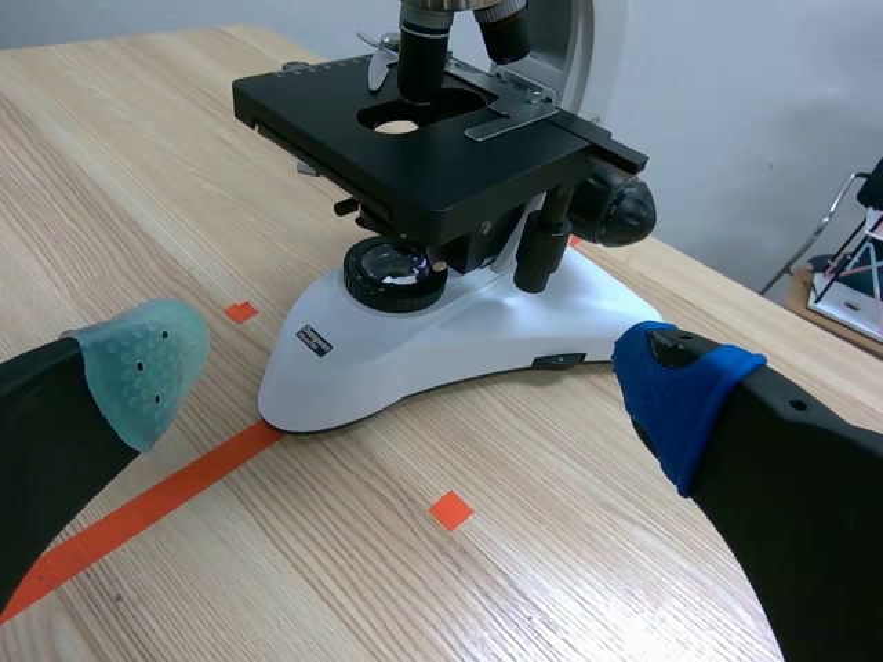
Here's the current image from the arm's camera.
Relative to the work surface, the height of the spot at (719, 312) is zero centimetres.
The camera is thirty centimetres above the work surface.
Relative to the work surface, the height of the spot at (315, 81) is nineteen centimetres.
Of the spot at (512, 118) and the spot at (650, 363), the spot at (650, 363) is higher.
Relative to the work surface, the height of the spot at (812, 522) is twenty-four centimetres.
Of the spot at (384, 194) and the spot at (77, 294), the spot at (77, 294) is lower.
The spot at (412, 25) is twenty-two centimetres above the work surface.
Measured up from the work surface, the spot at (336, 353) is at six centimetres.
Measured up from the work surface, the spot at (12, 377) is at twenty-three centimetres.
